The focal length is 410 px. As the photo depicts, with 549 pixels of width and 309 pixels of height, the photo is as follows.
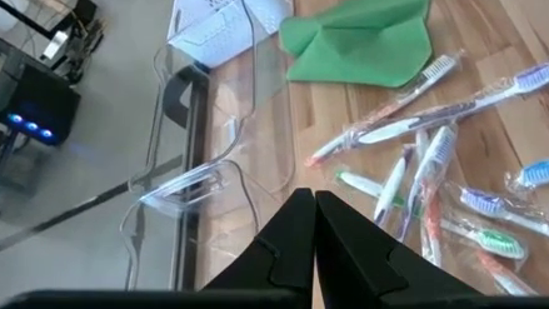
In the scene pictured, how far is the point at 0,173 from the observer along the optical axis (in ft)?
11.457

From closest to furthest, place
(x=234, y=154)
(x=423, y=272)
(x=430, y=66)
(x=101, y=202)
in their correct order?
(x=423, y=272) < (x=430, y=66) < (x=234, y=154) < (x=101, y=202)

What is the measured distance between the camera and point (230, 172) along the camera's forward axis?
54.9 cm

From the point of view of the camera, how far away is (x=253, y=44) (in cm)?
63.2

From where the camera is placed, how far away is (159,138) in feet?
8.320

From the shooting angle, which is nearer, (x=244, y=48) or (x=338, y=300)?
(x=338, y=300)

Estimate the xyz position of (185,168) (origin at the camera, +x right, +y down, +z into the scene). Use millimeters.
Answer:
(-128, 19, 586)

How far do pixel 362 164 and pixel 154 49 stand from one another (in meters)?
3.120

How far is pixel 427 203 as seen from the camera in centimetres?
34.3

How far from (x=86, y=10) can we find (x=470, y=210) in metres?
5.025

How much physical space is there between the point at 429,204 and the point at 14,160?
4388mm

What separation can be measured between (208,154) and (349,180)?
9.77 inches

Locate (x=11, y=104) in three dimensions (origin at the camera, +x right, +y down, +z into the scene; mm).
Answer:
(-2086, -398, 3190)

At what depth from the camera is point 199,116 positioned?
637 mm

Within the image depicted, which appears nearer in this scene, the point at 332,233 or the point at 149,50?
the point at 332,233

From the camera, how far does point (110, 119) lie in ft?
10.225

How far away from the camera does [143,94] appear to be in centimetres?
296.4

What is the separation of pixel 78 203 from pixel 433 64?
2.873 metres

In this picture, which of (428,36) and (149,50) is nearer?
(428,36)

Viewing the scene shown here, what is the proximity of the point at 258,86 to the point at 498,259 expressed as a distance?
1.280ft

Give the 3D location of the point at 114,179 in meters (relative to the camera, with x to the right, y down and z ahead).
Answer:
(-1.045, 0.162, 2.646)

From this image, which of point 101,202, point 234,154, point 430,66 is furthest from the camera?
point 101,202

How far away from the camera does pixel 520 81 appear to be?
0.350 meters
